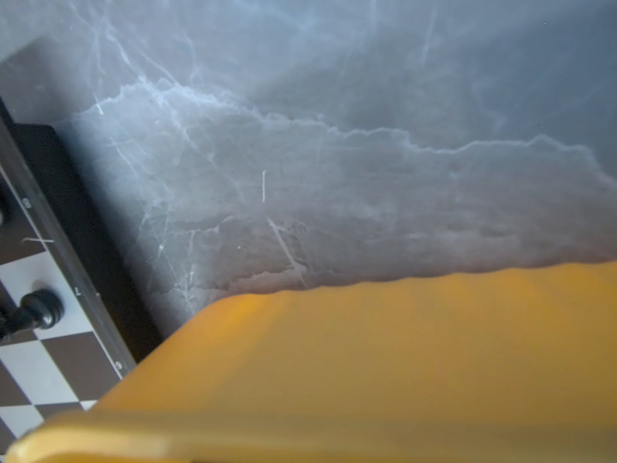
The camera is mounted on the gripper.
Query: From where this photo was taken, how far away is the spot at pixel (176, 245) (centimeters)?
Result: It's 11.4 centimeters away.
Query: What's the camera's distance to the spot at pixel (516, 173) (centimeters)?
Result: 7.8 centimeters or so.
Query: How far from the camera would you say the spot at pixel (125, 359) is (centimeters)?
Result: I'd estimate 11.4 centimeters.
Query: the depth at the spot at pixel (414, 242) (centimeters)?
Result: 9.2 centimeters from the camera.
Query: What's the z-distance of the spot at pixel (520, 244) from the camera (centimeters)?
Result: 8.4 centimeters from the camera.
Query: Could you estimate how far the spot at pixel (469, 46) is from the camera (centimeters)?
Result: Around 7.0 centimeters.
